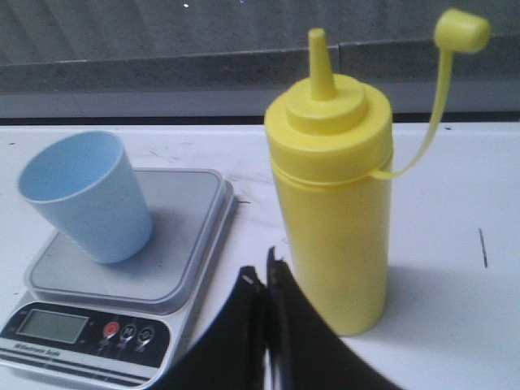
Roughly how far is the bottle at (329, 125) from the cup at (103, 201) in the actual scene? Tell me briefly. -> Best guess: 16.4 cm.
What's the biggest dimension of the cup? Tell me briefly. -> close to 10.1 cm
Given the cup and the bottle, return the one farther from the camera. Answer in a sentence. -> The more distant is the cup.
